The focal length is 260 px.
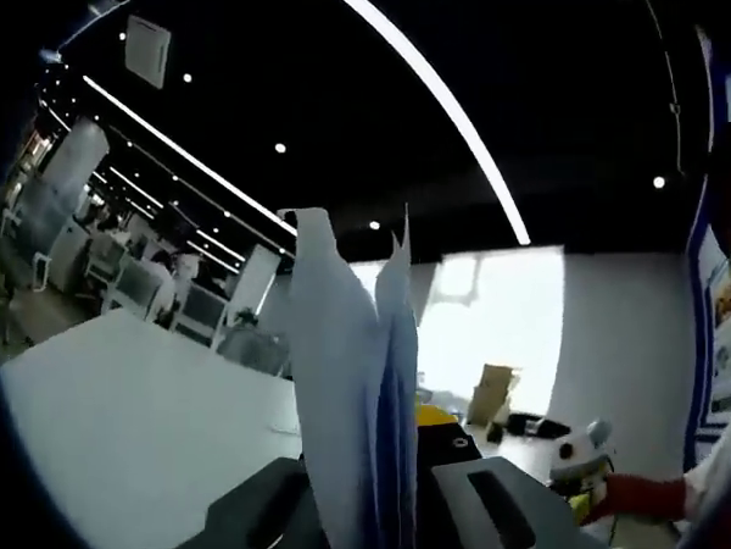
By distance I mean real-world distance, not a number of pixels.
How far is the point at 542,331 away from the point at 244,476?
270.6 centimetres

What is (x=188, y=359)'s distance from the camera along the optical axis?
59.4 centimetres

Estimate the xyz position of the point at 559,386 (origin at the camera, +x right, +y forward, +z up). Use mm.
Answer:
(1768, 1689, -1028)

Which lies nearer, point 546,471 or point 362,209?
point 546,471

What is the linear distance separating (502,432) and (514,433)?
1.581ft

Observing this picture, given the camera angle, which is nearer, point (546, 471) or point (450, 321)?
point (546, 471)

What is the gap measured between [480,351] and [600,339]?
132.7cm

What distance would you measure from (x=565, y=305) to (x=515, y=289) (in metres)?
0.64

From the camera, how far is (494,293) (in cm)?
273.3

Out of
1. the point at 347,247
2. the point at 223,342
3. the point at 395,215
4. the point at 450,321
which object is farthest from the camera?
the point at 347,247

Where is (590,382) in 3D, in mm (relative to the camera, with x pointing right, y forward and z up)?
(1990, 1472, -967)

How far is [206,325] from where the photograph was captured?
1969 mm

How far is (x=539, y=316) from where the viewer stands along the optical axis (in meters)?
2.19

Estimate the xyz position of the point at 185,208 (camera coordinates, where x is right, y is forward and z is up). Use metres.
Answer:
(-4.448, 5.026, 1.632)

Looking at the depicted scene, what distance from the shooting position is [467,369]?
250.2 cm

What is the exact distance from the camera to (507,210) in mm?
2069

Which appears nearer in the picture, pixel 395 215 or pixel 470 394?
pixel 470 394

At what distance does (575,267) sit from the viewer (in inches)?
81.85

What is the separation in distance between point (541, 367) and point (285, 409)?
2368 mm

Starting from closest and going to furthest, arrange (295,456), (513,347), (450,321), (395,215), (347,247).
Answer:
(295,456) → (513,347) → (450,321) → (395,215) → (347,247)

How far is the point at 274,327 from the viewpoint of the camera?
6015 mm

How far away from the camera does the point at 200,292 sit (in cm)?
197.9

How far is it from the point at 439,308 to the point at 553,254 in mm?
1608
